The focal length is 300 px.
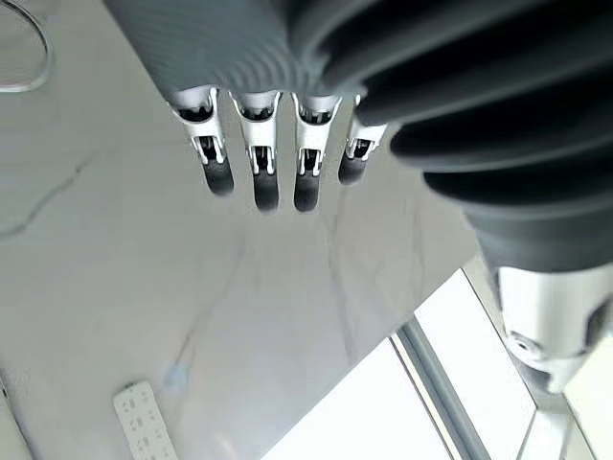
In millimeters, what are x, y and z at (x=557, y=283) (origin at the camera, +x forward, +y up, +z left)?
(94, -11, -77)

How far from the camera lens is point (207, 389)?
0.595m

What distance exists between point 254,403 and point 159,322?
257mm

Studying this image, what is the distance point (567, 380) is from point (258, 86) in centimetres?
17.3

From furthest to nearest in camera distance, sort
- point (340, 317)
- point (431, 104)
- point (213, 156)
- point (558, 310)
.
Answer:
point (340, 317)
point (213, 156)
point (558, 310)
point (431, 104)

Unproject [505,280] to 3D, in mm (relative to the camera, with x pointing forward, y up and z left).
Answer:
(104, -11, -66)

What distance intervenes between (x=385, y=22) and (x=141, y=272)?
0.615 m

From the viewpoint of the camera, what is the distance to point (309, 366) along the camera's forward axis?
0.693 metres

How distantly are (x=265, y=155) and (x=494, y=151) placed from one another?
0.108 m

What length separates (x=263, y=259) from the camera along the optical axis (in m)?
0.665

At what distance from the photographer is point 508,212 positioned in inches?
2.71

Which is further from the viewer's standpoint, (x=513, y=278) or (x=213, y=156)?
(x=213, y=156)

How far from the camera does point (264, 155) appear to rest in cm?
14.6

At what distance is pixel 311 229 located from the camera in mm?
725

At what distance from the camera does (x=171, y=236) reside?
0.585 m

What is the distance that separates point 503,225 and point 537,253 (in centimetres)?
1.5

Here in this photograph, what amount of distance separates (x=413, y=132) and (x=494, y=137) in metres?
0.017

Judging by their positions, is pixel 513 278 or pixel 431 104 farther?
pixel 513 278

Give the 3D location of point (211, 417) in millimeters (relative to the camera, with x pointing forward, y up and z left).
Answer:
(592, -335, 200)

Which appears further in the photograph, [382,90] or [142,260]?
[142,260]

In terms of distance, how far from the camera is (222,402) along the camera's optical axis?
60.3cm

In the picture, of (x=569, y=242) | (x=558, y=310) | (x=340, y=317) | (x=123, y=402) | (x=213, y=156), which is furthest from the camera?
(x=340, y=317)

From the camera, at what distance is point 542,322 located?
109mm
